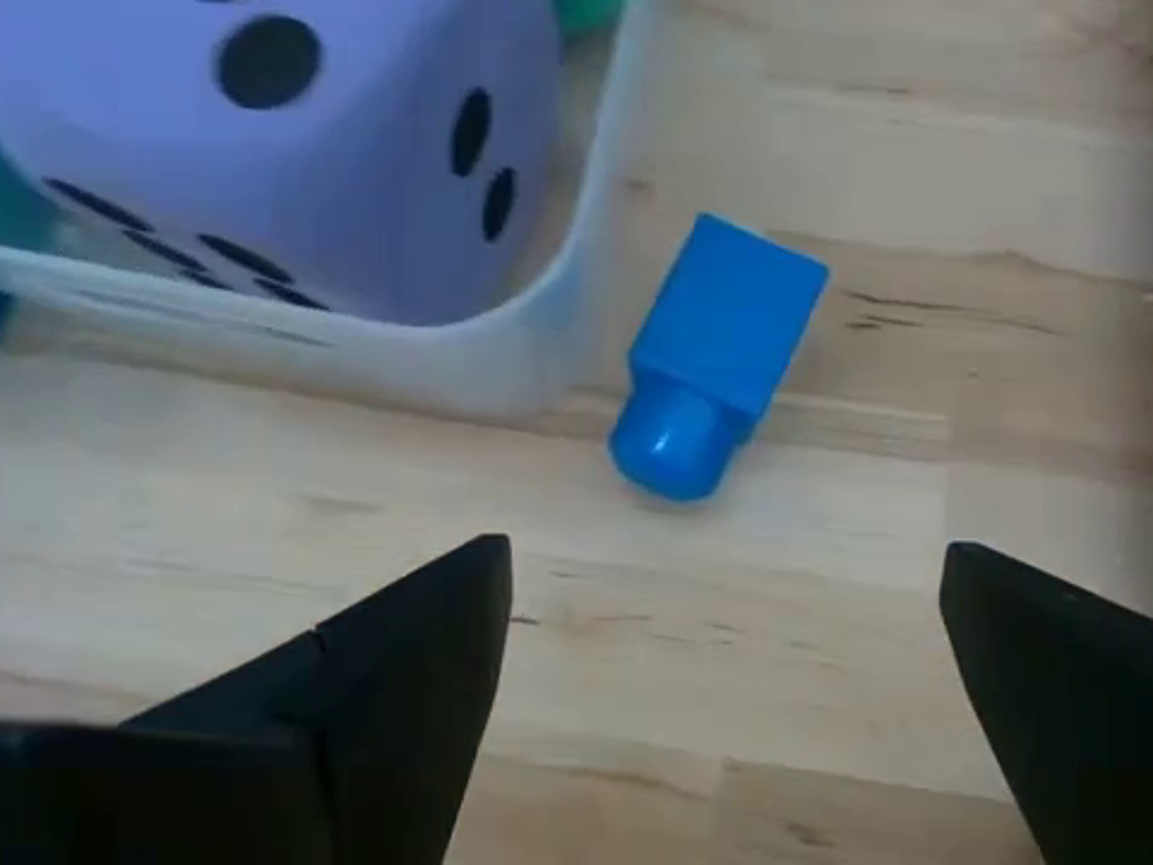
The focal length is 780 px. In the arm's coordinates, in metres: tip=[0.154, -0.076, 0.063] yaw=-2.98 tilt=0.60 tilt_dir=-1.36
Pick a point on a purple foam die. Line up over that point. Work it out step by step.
Purple foam die: at (284, 142)
Going straight down, the gripper lands at: (711, 594)
Offset right in the image ≈ -0.069 m
Offset up in the image ≈ 0.065 m
Image right, in the arm's axes = (cos(yaw), sin(yaw)) = (cos(-2.98), sin(-2.98)) = (-0.987, -0.161)
Image up, in the arm's axes = (-sin(yaw), cos(yaw)) = (0.161, -0.987)
Move = offset right × image right + offset up × image up = -0.069 × (-0.987, -0.161) + 0.065 × (0.161, -0.987) = (0.079, -0.053) m
Target = tip + move = (0.154, -0.076) + (0.079, -0.053) = (0.233, -0.129) m
Length of the move = √(0.079² + (-0.053)²) = 0.095 m
Already lined up (within 0.02 m)? 0.095 ≥ 0.02, so no
